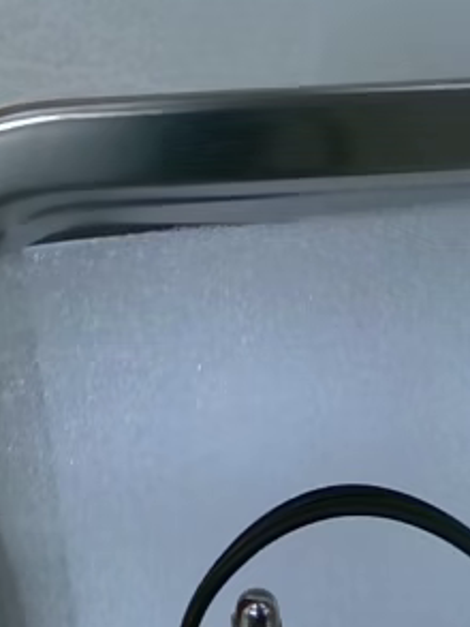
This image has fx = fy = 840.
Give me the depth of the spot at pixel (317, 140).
Roughly 113 mm.
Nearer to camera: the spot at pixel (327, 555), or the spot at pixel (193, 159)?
The spot at pixel (193, 159).
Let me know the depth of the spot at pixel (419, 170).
Roughly 116 mm.
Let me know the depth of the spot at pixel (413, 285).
Roughly 150 mm.
